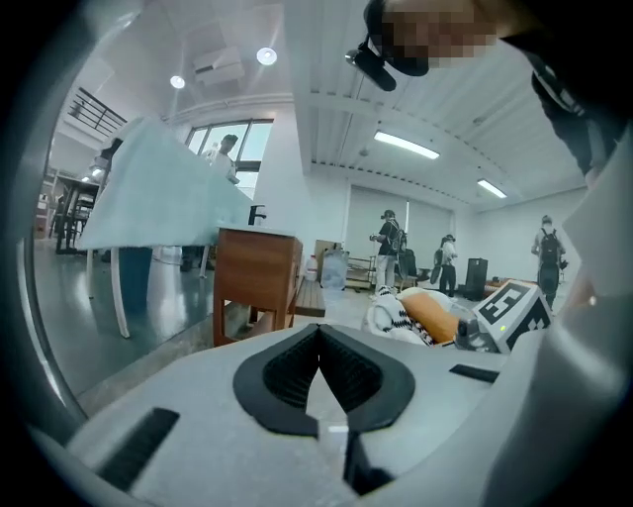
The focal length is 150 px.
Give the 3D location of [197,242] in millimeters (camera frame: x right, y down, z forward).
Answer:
(-570, -43, 608)

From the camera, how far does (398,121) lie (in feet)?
5.485

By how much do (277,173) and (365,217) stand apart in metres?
2.503

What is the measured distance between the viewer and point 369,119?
1859mm

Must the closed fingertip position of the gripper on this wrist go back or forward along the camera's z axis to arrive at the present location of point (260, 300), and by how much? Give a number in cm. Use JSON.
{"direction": "forward", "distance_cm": 55.3}

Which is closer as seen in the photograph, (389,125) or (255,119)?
(389,125)

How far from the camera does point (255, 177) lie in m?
3.839

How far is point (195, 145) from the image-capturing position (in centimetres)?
366.1

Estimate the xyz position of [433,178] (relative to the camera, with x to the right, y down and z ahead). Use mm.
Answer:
(3030, -1868, 3058)

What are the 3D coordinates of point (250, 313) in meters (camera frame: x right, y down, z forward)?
(-0.578, 0.552, 1.207)

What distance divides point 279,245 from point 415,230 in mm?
4340

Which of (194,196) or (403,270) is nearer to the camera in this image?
(194,196)

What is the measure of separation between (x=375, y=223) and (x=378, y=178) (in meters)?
1.227

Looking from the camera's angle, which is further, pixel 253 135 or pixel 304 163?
pixel 253 135

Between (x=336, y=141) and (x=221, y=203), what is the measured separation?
9.359 ft

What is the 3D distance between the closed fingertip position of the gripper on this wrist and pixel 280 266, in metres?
0.583

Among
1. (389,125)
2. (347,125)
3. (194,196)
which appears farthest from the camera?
(347,125)

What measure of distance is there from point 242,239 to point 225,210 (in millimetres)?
300

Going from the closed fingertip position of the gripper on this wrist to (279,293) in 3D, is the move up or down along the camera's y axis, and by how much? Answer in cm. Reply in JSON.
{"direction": "down", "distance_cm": 14.4}

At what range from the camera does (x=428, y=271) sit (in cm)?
341.8

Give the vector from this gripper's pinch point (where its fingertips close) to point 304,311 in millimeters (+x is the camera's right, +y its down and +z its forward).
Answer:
(-137, 594, 1424)

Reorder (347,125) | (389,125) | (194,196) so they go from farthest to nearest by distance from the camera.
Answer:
(347,125)
(389,125)
(194,196)

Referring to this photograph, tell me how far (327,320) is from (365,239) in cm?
265.6

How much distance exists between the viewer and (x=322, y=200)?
354.4 cm

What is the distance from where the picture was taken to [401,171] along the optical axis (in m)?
3.209

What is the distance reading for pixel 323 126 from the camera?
2.238 m

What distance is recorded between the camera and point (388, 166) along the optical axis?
3.140m
